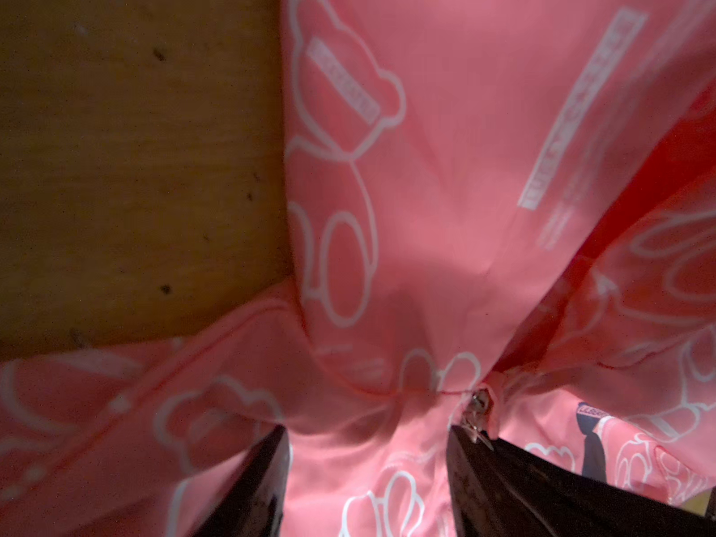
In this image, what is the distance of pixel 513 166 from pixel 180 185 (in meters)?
0.085

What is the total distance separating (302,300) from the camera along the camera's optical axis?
82mm

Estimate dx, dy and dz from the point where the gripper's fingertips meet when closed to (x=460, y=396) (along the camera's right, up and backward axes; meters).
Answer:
(0.040, 0.004, -0.020)

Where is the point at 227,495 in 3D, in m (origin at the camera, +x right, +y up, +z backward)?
(-0.029, -0.047, -0.067)

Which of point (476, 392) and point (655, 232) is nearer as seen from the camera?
point (655, 232)

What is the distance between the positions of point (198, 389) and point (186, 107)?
6.3 centimetres

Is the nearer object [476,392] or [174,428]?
[174,428]

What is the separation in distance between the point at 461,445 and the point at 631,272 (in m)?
0.070

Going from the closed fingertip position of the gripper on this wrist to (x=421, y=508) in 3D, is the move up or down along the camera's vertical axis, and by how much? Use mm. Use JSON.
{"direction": "down", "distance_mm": 48}

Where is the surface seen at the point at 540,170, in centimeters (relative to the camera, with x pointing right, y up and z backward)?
(5.1, 2.6, -8.4)

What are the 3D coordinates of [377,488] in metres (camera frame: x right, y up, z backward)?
(0.007, -0.081, -0.118)

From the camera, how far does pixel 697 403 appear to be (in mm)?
119

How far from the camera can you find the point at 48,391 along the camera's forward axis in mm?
66

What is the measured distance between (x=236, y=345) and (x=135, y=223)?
35 millimetres

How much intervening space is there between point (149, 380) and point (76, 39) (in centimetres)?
6.8

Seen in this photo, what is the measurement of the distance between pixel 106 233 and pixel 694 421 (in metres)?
0.211

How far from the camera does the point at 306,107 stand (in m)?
0.068

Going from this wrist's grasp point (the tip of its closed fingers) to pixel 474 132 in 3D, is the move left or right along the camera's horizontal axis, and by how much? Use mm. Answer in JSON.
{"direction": "right", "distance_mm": 30}

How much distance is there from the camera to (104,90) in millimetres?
60

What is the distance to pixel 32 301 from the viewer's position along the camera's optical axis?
0.201 ft

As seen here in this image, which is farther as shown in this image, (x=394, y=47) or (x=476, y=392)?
(x=476, y=392)

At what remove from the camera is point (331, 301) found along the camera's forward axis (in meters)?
0.084

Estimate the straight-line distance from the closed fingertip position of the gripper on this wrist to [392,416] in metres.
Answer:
0.016

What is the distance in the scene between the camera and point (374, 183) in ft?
0.253

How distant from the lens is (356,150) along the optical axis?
0.073m
